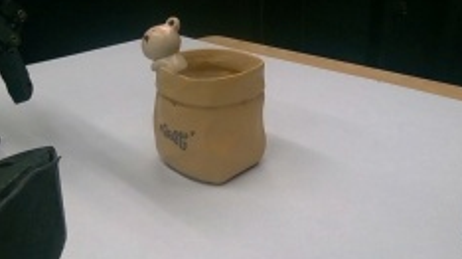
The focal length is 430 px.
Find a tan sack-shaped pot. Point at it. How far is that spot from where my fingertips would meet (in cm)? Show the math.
Where the fingertips would meet: pixel (258, 157), depth ~ 11.2 cm
Tan sack-shaped pot: pixel (208, 97), depth ~ 27.3 cm
Ahead = object depth - fingertip depth = 27.3 - 11.2 = 16.1 cm
Right of the fingertips ~ -1.9 cm
Down from the fingertips ~ -2.8 cm
Total distance = sqrt(ahead**2 + right**2 + down**2) = sqrt(16.1**2 + (-1.9)**2 + (-2.8)**2) = 16.5 cm
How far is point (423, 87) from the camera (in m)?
0.512
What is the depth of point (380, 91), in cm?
45.2
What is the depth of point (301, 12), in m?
1.655
